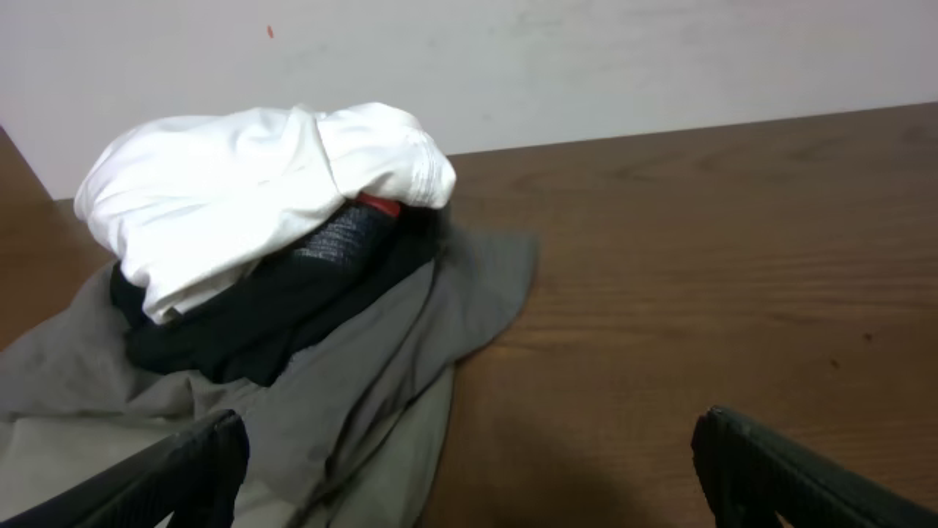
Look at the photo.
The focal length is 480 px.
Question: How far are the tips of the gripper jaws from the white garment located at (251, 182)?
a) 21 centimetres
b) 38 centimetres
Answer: a

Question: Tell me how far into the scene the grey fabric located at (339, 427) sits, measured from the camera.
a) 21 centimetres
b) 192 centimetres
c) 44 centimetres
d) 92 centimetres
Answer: a

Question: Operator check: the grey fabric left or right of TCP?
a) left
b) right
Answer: a

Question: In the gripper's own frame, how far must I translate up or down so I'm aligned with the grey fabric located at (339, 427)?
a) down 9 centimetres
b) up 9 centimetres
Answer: a

